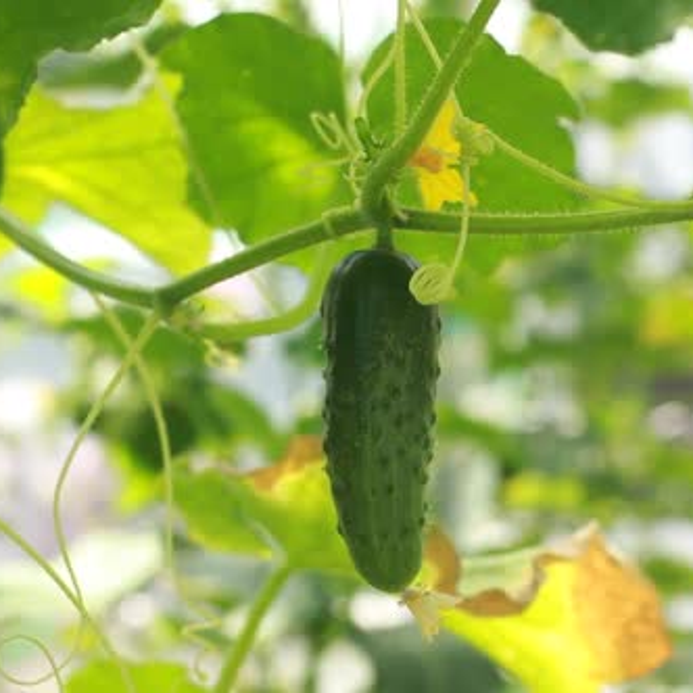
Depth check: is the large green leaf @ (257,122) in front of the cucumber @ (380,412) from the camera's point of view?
no
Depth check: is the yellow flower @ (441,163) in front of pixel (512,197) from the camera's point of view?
yes
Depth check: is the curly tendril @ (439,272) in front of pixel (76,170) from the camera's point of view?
yes
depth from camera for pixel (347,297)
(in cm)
62.1
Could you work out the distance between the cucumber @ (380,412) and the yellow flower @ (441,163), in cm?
7.7
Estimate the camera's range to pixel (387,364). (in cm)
62.3
